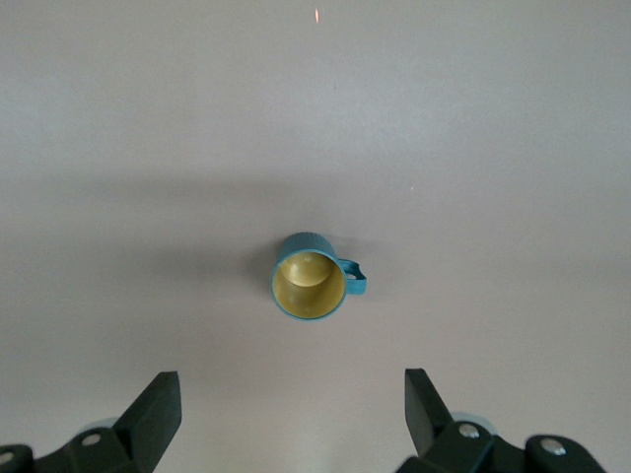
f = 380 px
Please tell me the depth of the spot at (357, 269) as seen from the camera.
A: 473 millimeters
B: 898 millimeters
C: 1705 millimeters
A
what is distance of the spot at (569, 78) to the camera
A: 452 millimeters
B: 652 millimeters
A
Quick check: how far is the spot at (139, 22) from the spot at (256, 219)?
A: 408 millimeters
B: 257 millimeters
B
